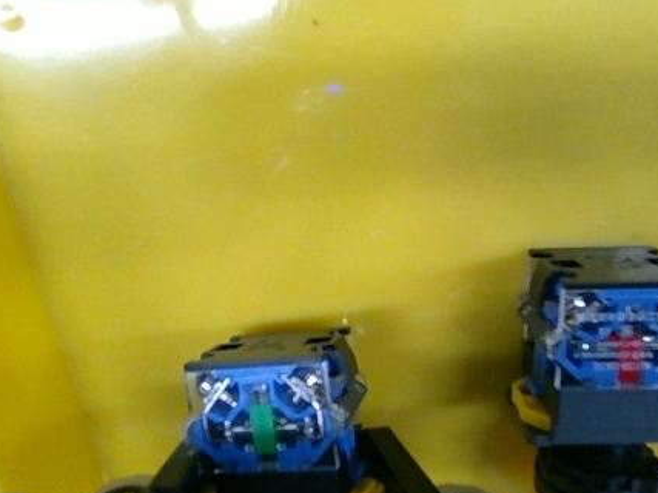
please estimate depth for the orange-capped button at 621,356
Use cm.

12.8 cm from the camera.

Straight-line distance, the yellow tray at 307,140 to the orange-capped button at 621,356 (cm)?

My estimate is 8.7 cm.

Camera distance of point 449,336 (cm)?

It's roughly 16.0 cm from the lens.

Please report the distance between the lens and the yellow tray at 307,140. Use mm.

About 146 mm.

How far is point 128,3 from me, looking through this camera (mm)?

Around 138 mm.

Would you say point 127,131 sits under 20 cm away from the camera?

yes

